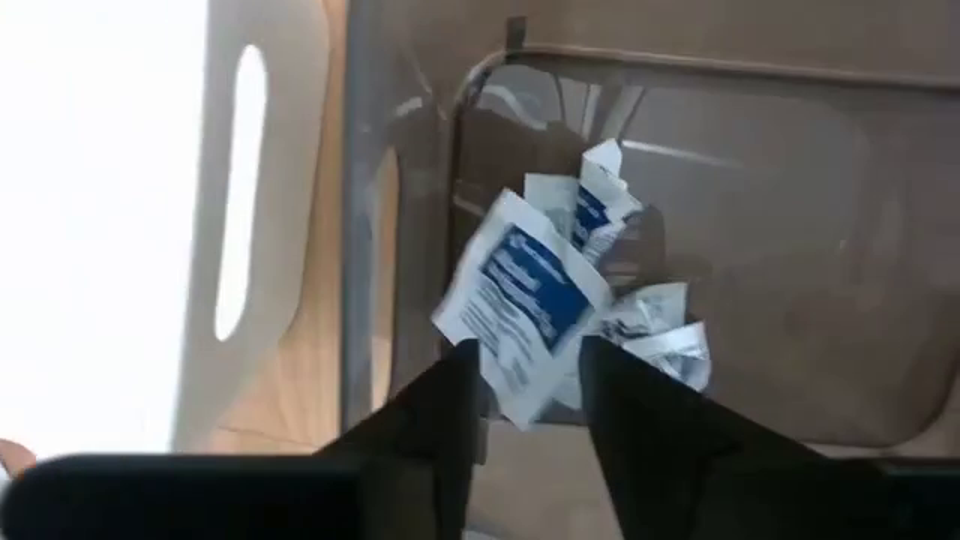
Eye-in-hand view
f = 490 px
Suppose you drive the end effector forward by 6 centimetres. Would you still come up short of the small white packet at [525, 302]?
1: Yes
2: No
2: No
